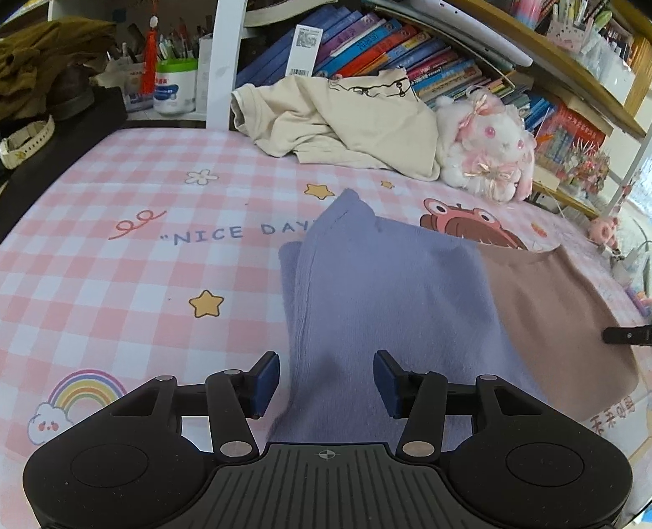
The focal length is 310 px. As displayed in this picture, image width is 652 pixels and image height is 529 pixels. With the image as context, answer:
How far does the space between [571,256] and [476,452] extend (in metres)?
0.569

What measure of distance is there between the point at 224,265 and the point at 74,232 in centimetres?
17.0

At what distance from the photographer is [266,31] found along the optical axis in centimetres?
44.2

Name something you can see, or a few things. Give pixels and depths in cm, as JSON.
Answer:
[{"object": "two-tone garment", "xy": [385, 296], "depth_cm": 20.2}]

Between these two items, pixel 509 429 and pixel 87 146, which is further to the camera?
pixel 87 146

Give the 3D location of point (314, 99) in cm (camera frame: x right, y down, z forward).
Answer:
(-1.7, -24.0, 40.8)

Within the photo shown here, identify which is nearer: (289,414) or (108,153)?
(289,414)

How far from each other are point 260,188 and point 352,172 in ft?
0.462

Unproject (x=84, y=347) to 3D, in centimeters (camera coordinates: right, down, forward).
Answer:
(-16.9, 5.5, 16.3)

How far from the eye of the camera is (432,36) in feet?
1.386

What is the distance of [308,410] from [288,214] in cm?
21.2

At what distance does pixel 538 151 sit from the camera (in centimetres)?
55.1

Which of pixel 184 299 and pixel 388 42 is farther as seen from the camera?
pixel 388 42

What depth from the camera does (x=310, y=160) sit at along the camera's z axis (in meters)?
0.410

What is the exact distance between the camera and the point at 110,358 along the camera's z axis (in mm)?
165

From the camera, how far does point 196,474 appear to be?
48 millimetres

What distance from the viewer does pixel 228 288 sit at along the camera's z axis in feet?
0.759

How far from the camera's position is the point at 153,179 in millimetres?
319
